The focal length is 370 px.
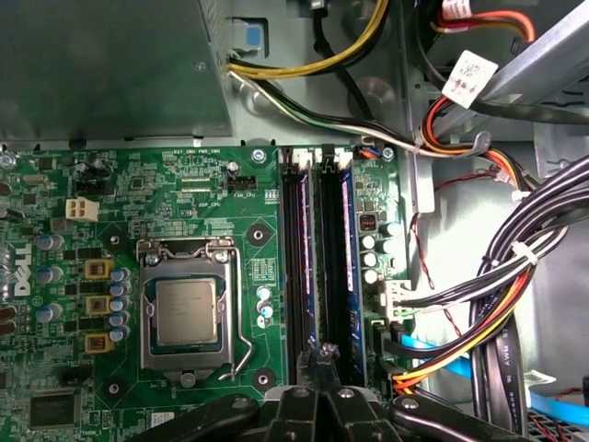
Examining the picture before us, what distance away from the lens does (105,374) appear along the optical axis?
0.602 ft

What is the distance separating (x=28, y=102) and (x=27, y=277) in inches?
3.46

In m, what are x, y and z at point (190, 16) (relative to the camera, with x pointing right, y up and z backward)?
(-0.031, 0.063, -0.108)

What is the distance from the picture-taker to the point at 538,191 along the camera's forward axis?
0.509ft

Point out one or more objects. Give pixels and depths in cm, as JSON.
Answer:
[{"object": "CPU socket", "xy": [186, 310], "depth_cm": 18.4}]

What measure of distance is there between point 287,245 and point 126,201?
0.089 metres

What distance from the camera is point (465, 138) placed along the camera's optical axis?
7.73 inches

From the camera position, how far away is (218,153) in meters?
0.201

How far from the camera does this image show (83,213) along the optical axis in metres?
0.185

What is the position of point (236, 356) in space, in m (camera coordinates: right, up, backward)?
(-0.029, -0.068, -0.188)

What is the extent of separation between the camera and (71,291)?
0.186 m

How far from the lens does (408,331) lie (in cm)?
19.4

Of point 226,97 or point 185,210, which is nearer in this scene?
point 226,97

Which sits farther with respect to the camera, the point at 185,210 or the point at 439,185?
the point at 439,185

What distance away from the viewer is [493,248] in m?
0.162

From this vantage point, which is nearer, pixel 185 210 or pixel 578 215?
pixel 578 215

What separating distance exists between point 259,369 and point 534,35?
0.190 meters

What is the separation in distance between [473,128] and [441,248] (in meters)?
0.070
